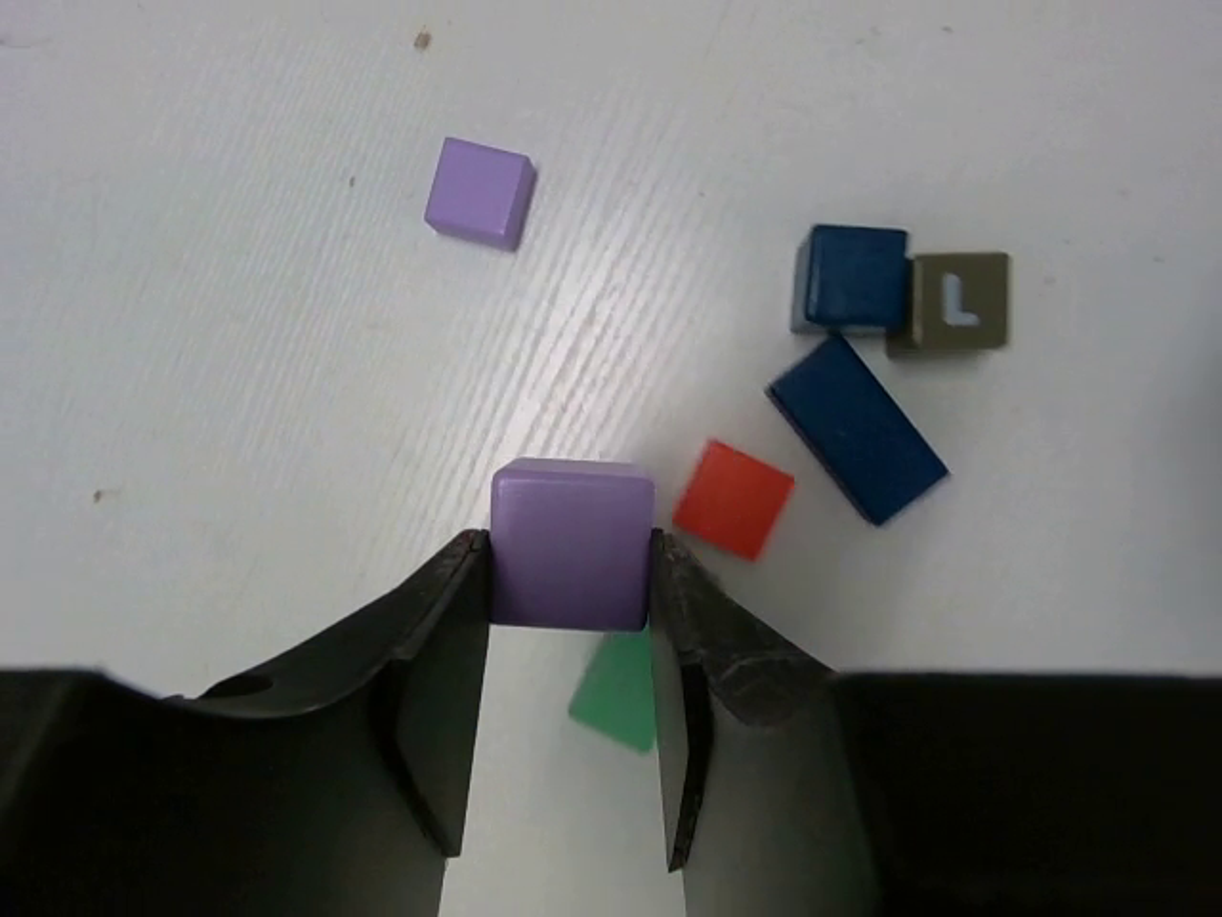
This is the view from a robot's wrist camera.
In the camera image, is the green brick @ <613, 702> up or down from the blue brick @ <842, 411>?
Down.
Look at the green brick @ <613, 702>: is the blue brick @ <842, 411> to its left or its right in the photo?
Right.
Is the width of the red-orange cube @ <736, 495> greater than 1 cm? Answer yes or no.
Yes.
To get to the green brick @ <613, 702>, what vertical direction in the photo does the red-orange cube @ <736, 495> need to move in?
Down.
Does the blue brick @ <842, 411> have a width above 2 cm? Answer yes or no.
Yes.
